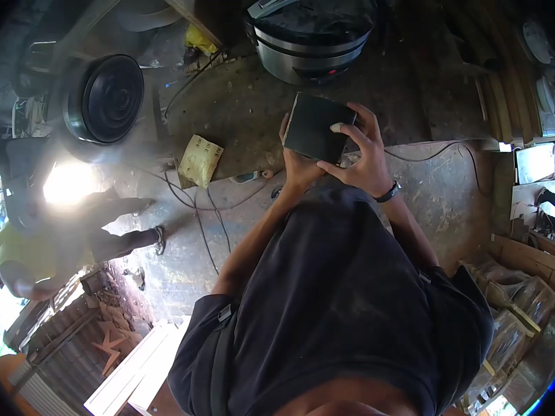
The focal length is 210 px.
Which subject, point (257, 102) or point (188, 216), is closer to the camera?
point (257, 102)

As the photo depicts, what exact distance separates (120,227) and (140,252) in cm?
36.8

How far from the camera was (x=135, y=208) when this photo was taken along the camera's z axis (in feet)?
5.114

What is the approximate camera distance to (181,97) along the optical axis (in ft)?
1.522

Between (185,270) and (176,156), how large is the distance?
1.403 m

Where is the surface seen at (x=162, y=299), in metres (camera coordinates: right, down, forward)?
(-1.096, 0.876, 1.692)

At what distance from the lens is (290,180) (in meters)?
0.434

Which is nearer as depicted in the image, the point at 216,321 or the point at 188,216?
the point at 216,321

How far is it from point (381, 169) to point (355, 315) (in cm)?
23.8

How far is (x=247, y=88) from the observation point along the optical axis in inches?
17.77

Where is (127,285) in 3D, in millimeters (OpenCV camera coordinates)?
(-1659, 864, 1817)

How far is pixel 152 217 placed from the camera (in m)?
1.558

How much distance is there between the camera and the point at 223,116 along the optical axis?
470 millimetres

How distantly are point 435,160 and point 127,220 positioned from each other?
2.778 meters

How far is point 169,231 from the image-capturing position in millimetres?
1571

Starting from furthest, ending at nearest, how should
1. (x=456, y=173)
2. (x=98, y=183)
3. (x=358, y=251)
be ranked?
(x=98, y=183) → (x=456, y=173) → (x=358, y=251)

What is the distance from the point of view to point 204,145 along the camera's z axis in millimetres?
478

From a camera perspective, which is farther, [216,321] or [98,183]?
[98,183]

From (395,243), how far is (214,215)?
53.75 inches

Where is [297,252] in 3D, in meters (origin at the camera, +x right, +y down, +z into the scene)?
(0.029, 0.067, 0.314)

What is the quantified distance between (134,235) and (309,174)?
1351 millimetres

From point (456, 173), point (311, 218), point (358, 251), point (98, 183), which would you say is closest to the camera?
point (358, 251)

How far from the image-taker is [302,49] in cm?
25.8
